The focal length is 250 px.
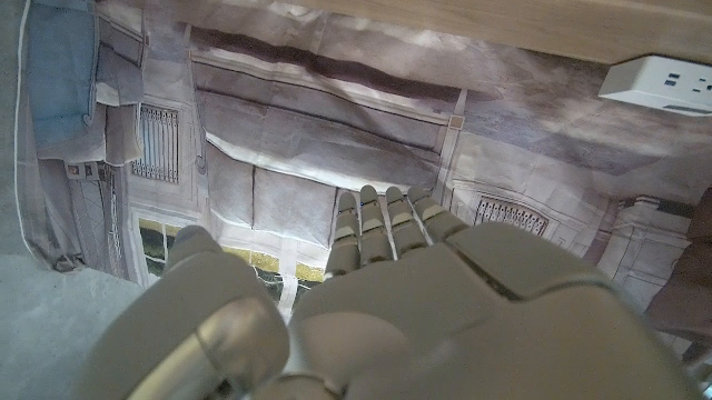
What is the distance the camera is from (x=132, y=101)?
646 millimetres

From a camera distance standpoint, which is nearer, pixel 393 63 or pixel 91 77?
pixel 393 63

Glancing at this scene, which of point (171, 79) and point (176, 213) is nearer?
point (171, 79)

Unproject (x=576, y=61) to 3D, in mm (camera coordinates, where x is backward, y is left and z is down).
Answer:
(-425, -386, -226)

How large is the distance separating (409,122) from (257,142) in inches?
12.67

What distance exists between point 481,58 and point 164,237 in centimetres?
91.9

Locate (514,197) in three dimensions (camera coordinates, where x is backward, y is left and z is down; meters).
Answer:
(-0.505, -0.332, -0.016)

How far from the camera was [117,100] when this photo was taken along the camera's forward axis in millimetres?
665

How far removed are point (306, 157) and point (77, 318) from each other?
115.0 centimetres

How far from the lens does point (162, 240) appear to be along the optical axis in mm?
754

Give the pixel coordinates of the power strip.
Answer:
[659,81]

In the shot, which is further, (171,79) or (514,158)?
(171,79)

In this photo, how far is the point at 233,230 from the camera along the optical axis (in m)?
0.603

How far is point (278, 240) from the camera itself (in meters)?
0.602

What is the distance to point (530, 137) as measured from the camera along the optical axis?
18.10 inches

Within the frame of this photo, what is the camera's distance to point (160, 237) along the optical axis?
752 mm

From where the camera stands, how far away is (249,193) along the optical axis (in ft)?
1.839

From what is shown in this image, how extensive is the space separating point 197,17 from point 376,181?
0.504 m
